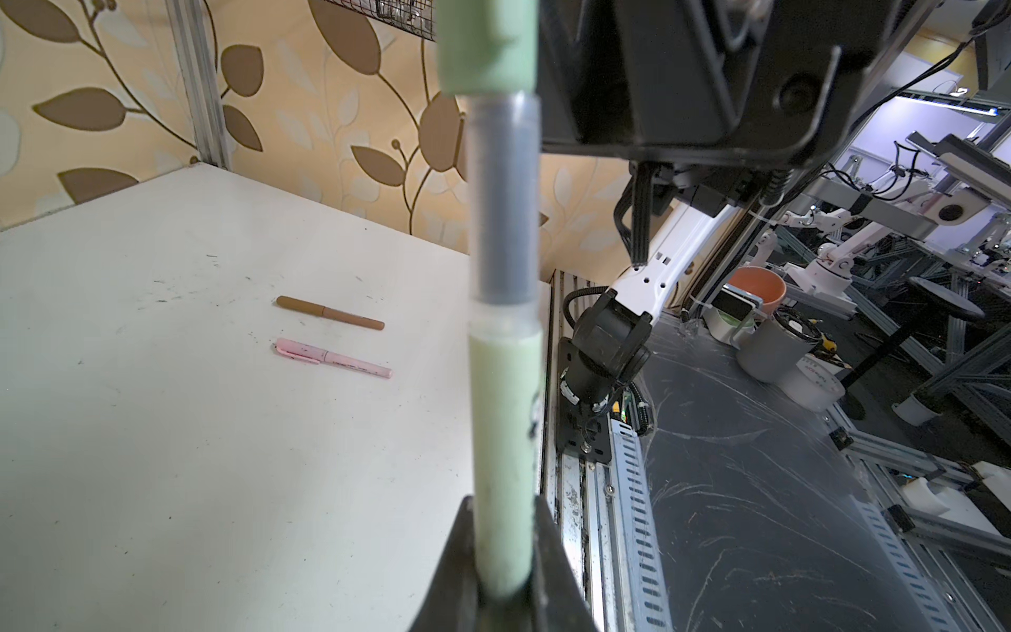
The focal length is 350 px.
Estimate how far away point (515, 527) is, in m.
0.064
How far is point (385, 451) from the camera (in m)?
0.368
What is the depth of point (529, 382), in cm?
5.8
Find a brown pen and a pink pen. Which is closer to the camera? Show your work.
Brown pen: pixel (286, 301), depth ≈ 46.6 cm
Pink pen: pixel (300, 352), depth ≈ 42.0 cm
Depths: 42.0 < 46.6
Closer to the camera: pink pen
